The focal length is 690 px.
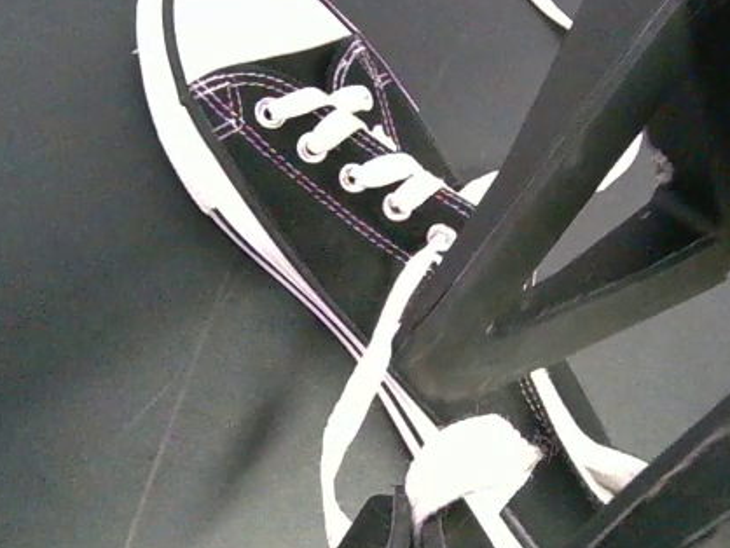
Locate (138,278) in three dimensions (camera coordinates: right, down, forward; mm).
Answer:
(-72, 2, 225)

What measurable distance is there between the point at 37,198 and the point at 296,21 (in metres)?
0.102

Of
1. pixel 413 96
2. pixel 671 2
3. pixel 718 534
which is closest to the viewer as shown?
pixel 718 534

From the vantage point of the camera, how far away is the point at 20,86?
0.761 ft

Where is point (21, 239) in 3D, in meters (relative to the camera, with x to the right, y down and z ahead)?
(-0.104, -0.010, 0.215)

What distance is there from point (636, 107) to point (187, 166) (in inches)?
6.53

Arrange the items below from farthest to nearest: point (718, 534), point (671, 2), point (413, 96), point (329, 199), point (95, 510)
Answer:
point (413, 96) > point (329, 199) > point (95, 510) > point (671, 2) > point (718, 534)

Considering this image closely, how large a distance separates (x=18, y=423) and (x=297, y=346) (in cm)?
8.6

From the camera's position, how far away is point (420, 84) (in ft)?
0.999

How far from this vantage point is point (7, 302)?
0.679ft

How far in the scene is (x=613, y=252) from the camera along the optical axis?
0.383ft

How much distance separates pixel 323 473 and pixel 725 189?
15.3 cm

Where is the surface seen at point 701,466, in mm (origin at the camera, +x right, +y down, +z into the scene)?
(32, 18, 62)

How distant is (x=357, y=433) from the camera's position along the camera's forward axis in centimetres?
23.4

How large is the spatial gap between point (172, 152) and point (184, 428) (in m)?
0.089

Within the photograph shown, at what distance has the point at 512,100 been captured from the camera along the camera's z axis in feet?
1.068

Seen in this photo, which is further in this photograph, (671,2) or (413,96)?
(413,96)

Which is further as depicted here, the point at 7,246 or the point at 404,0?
the point at 404,0

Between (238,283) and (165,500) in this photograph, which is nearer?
(165,500)

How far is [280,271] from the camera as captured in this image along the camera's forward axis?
231 millimetres

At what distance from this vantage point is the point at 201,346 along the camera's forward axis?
0.225 m

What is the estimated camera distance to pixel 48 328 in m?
0.209

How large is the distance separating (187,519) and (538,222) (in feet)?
0.511
